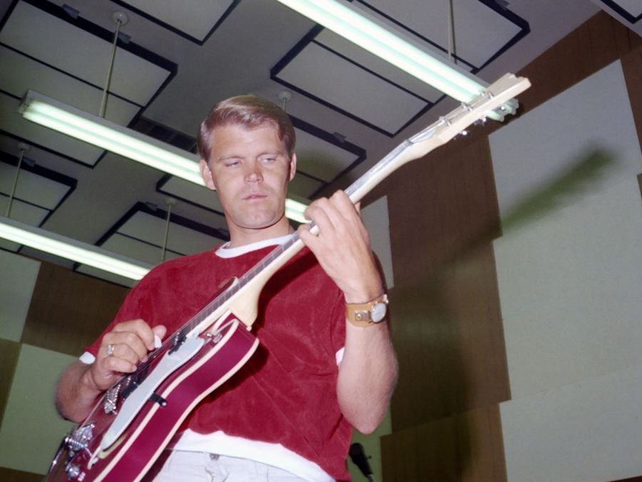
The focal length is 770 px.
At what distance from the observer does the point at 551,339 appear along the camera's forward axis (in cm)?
411

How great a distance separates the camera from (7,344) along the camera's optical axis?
620cm

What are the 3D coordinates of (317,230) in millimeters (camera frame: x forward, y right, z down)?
(1330, -5, -18)

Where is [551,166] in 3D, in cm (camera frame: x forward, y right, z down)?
(451, 135, -44)

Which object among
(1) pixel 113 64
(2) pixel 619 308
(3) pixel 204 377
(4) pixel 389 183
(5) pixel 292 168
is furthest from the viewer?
(4) pixel 389 183

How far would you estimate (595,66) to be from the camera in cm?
450

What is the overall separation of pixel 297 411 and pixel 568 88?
3753 millimetres

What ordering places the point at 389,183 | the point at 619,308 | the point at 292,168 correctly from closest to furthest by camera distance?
the point at 292,168
the point at 619,308
the point at 389,183

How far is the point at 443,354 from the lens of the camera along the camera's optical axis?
4.83 meters

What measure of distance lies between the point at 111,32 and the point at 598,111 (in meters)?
2.90

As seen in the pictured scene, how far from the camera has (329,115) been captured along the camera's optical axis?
530 cm

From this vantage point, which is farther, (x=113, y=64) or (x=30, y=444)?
(x=30, y=444)

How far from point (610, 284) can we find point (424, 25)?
1.81 metres

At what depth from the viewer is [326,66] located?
4828 millimetres

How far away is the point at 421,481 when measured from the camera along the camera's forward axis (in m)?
4.57

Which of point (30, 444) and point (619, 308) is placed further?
point (30, 444)

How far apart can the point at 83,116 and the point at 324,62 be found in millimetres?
1560

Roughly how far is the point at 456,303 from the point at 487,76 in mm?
1476

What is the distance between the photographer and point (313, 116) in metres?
5.32

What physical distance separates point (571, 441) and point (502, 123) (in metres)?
2.12

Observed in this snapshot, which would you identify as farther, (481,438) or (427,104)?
(427,104)

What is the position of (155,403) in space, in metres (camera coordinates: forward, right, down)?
(1.31, -0.28, 0.28)

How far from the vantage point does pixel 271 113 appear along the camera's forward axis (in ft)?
5.82
